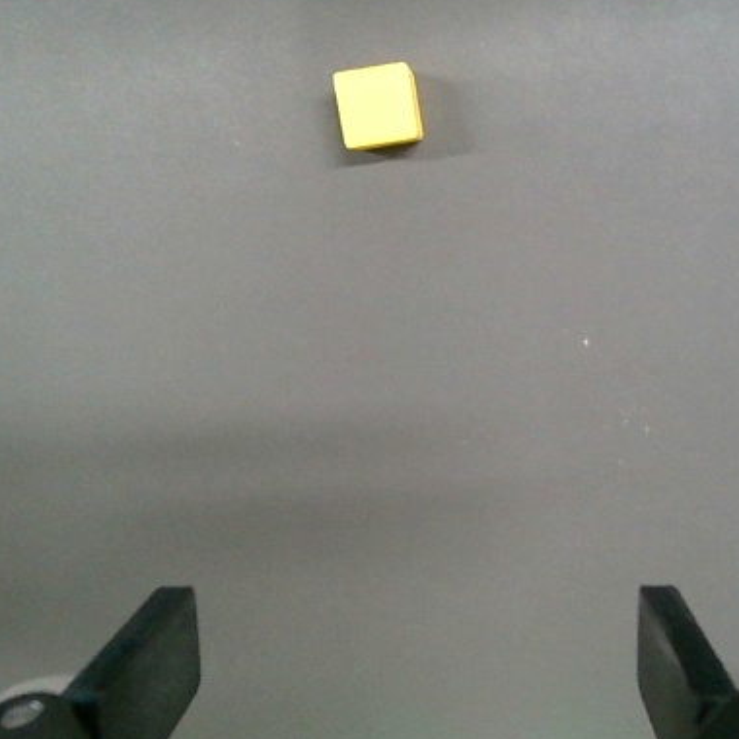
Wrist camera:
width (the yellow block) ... 0.05 m
